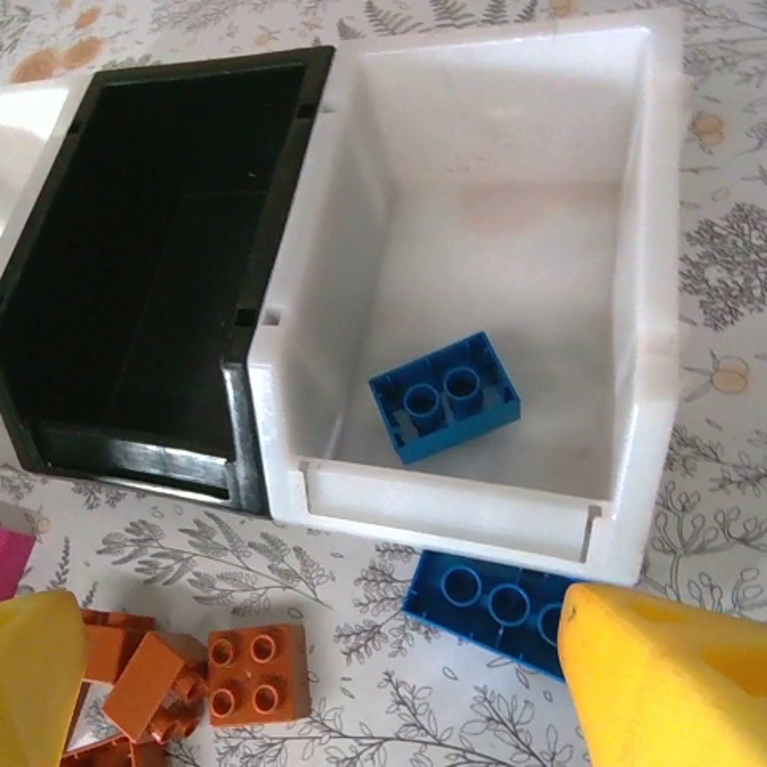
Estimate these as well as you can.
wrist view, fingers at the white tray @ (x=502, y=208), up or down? Up
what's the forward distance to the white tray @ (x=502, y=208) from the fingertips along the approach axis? Approximately 21.7 centimetres
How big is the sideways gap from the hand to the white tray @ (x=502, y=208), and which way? 8.5 centimetres to the right
